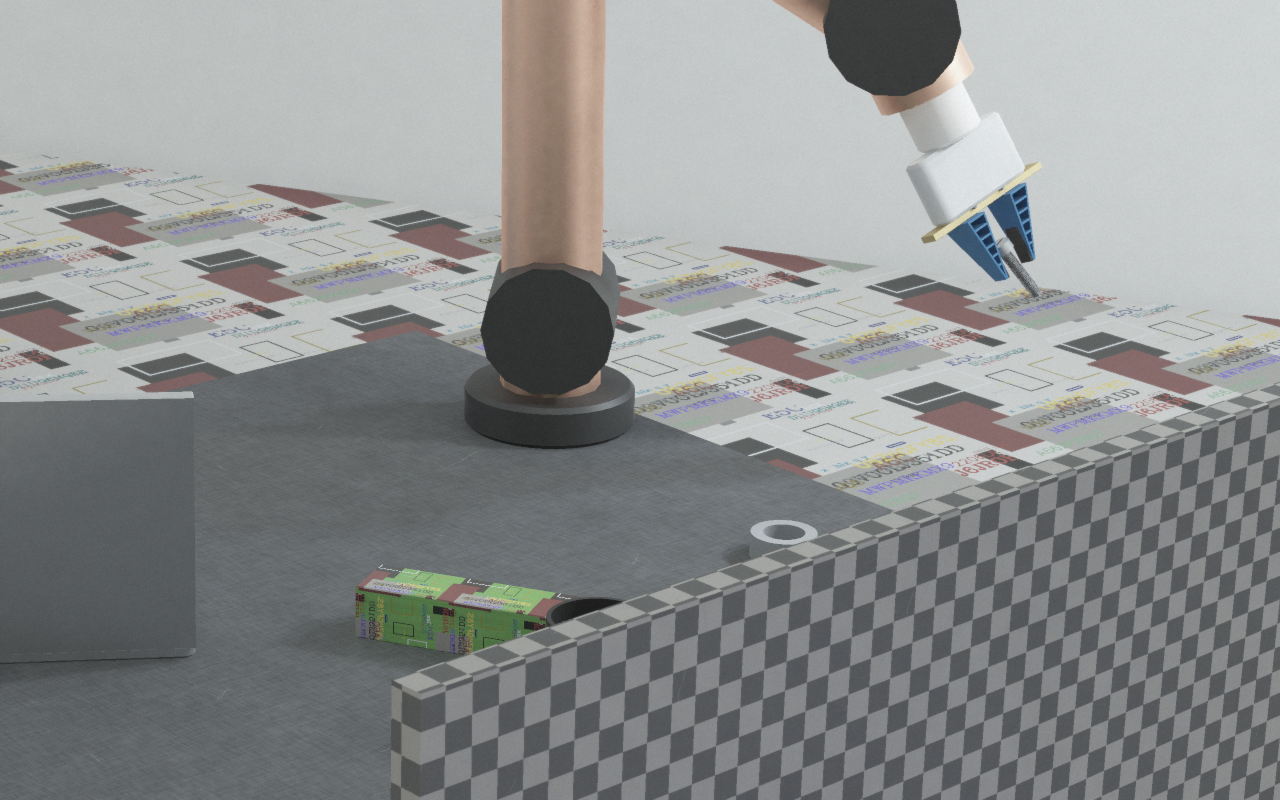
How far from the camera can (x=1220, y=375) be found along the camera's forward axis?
4.738 m

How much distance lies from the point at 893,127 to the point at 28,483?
323.2 centimetres

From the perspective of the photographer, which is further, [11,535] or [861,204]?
[861,204]

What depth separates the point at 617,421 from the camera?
2.588 m

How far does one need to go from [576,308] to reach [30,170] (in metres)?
3.280

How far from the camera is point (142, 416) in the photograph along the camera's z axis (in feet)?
6.733

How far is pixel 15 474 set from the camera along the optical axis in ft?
6.754

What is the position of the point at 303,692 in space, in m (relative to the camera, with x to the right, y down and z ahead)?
(-0.224, 0.195, 2.102)

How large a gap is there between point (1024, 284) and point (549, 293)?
39.0 cm

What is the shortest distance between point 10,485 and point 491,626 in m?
0.338

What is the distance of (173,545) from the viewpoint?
2.103 m

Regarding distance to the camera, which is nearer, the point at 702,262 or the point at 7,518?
the point at 7,518

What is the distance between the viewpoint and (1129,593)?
5.664 feet

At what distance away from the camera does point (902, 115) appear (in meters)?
2.539

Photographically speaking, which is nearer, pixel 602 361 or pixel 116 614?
pixel 116 614

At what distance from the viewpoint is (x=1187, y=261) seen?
504.4 centimetres

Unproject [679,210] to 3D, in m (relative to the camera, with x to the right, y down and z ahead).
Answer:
(0.067, -0.320, 5.327)

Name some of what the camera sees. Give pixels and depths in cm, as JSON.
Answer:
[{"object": "bolt", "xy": [1015, 266], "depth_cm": 257.1}]
